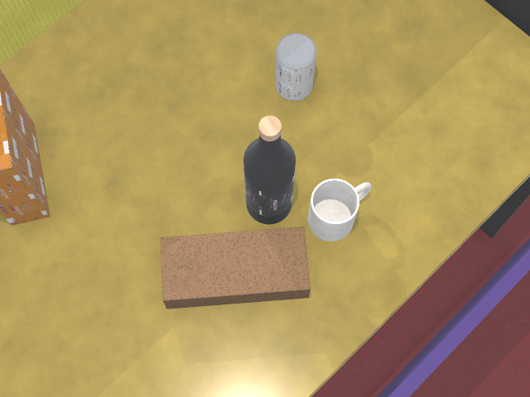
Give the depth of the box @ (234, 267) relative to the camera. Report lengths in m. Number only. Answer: 1.26
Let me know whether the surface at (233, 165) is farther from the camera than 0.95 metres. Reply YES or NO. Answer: YES
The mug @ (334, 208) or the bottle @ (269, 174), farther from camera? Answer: mug
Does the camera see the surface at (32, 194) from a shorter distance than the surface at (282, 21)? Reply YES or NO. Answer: YES
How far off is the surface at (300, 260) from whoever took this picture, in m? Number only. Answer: 1.27
